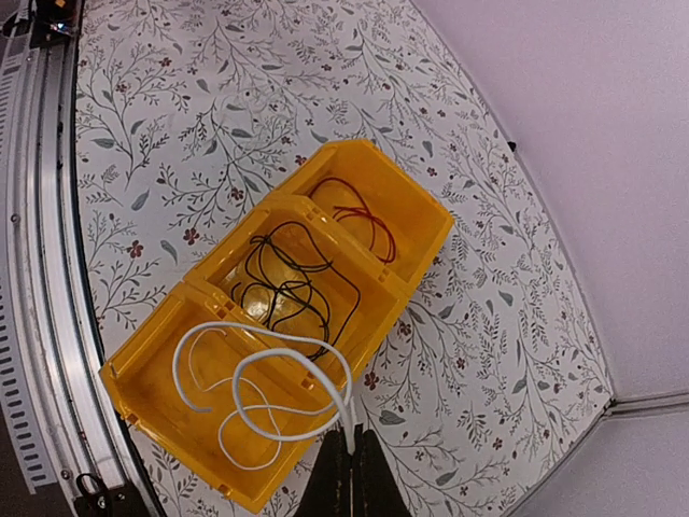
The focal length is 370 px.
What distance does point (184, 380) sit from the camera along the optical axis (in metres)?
0.32

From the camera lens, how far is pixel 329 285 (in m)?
0.40

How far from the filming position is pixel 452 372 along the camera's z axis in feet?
1.40

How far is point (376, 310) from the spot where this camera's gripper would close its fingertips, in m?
0.27

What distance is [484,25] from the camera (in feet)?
2.05

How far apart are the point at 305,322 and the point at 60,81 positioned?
472mm

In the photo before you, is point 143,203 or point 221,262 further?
point 143,203

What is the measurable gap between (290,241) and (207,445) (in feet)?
0.74

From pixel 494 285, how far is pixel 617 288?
0.914ft

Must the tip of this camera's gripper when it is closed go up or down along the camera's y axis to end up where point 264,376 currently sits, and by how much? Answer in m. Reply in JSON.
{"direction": "down", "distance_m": 0.067}

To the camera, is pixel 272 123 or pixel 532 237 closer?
pixel 272 123

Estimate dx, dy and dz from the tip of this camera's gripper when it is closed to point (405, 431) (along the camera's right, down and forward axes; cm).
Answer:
(6.6, 14.6, 28.7)

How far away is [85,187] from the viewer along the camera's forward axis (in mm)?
339

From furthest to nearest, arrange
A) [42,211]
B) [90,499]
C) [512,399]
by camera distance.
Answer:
[512,399] > [42,211] > [90,499]

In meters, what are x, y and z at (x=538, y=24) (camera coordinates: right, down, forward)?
(0.357, -0.430, 0.522)

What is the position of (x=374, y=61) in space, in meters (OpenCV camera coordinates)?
(0.049, -0.339, 0.581)

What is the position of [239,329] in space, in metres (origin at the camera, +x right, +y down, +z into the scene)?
(-0.085, 0.058, 0.281)

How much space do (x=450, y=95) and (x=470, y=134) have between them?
9.1 cm

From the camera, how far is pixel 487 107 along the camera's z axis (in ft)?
2.21

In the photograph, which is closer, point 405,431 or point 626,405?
point 405,431

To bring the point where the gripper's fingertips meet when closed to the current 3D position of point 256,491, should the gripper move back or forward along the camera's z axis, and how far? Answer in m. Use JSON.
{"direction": "forward", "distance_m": 0.153}

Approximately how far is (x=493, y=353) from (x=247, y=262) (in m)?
0.34

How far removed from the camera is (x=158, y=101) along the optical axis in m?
0.41

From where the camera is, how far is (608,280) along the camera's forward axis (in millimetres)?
550

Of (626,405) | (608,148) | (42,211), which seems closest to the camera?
(42,211)

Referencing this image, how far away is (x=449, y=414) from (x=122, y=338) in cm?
37.5

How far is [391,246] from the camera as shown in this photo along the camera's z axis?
1.420ft
